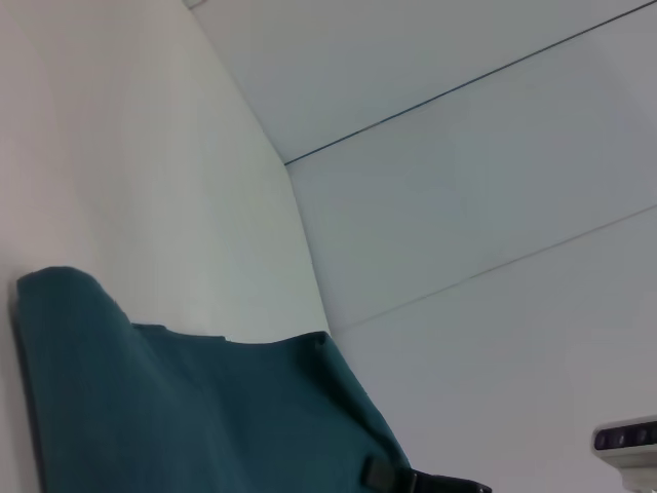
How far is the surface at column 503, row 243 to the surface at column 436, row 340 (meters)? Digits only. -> 0.192
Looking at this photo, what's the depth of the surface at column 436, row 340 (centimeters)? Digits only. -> 97.2
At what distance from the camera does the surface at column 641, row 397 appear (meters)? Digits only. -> 0.828
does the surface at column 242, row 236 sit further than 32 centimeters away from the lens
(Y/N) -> Y.
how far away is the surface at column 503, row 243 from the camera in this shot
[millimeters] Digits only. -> 1010
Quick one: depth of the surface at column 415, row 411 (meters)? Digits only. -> 0.929
